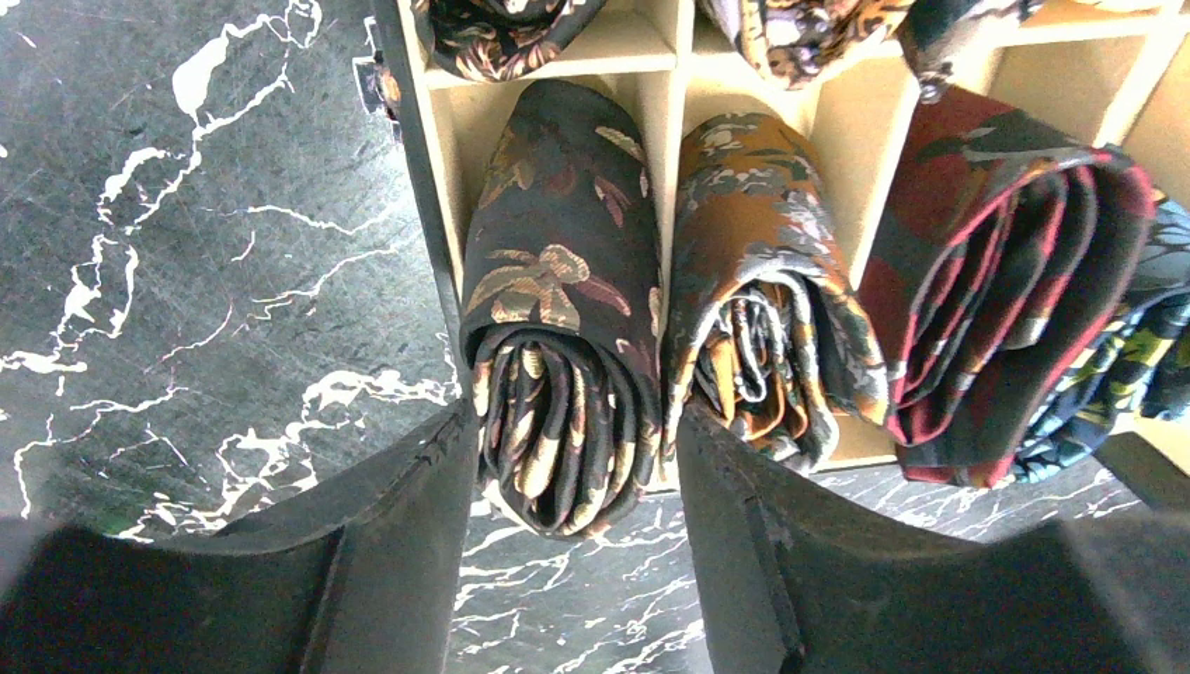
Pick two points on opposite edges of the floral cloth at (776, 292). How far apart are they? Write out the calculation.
True span ≈ 4.2 cm
Endpoints: (671, 297), (850, 289)
Span in the image = √((850 - 671)² + (297 - 289)²) = 179 px
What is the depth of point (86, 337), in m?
0.222
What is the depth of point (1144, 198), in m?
0.142
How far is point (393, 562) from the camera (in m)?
0.085
